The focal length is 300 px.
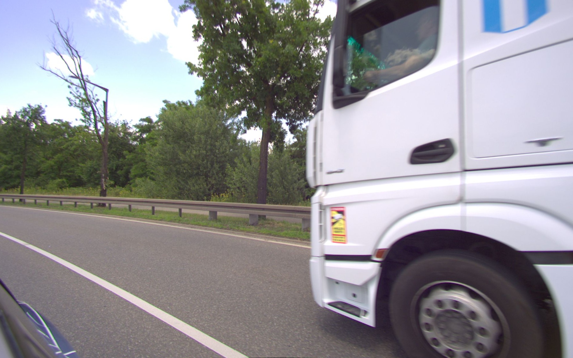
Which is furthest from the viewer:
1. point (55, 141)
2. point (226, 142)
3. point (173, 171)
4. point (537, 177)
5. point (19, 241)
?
point (55, 141)

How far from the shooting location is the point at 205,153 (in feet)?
63.2

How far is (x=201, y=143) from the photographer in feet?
63.1

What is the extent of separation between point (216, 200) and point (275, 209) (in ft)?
16.3

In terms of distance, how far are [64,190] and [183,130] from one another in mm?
30108

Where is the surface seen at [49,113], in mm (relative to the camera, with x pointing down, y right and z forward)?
(-5133, -19134, 24460)

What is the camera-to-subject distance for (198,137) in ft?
62.5

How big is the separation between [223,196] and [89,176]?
27418 mm

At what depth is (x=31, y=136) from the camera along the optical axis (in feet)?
77.7

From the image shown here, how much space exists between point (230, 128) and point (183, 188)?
5.41 meters

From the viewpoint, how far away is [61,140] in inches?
1782

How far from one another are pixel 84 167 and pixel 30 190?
728 centimetres

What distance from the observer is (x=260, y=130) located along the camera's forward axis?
32.5 ft

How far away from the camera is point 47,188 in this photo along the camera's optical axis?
4296cm

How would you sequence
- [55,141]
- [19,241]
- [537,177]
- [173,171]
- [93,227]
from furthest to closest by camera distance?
[55,141] → [173,171] → [93,227] → [19,241] → [537,177]

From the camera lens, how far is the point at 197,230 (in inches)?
412

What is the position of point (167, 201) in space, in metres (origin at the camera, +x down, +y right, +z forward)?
(1.61, -8.10, 21.12)

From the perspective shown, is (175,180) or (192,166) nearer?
(192,166)

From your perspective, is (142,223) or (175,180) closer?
(142,223)

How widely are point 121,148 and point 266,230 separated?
3682cm

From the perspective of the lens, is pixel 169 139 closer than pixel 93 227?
No

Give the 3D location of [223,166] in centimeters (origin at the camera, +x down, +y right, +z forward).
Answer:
(-74, -394, 1987)

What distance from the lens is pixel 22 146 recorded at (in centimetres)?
2223
